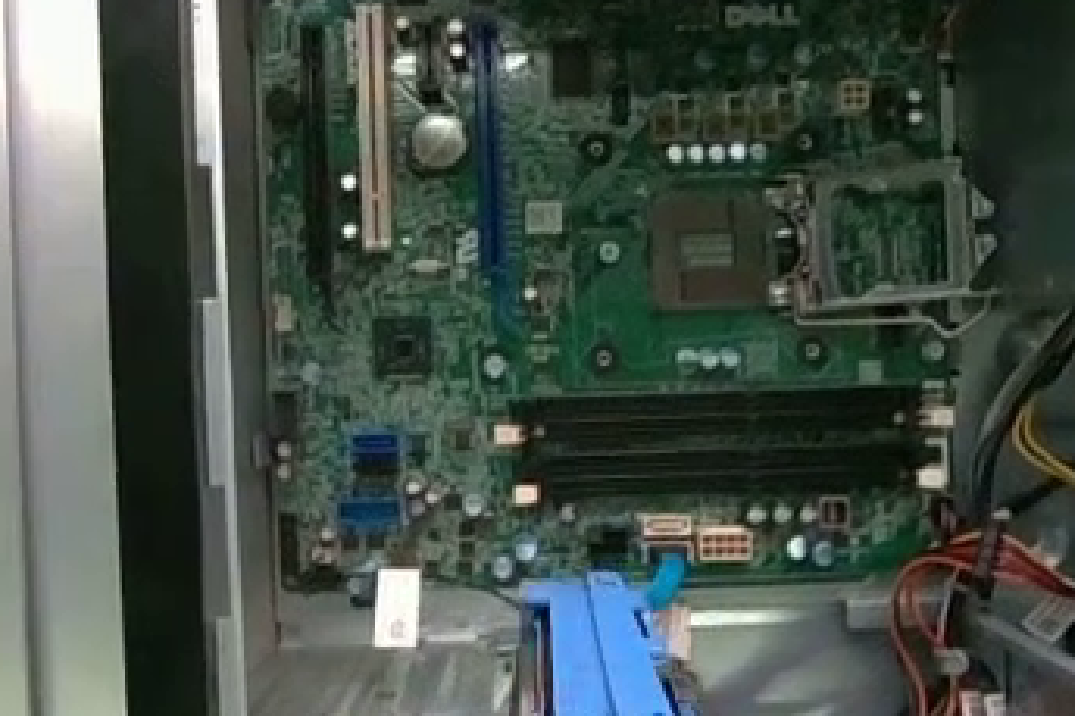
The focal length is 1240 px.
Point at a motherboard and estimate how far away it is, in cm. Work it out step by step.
Location: (623, 257)
Edge pixels: (268, 254), (980, 238)
Size in the image = sqrt((980 - 268)^2 + (254 - 238)^2) = 712 px
Physical size: about 24.7 cm
Distance = focal length * physical size / size in the image = 1240 * 24.7 / 712 = 43.0 cm
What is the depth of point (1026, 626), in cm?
40.1
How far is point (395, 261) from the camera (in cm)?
44.2
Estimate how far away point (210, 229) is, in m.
0.292
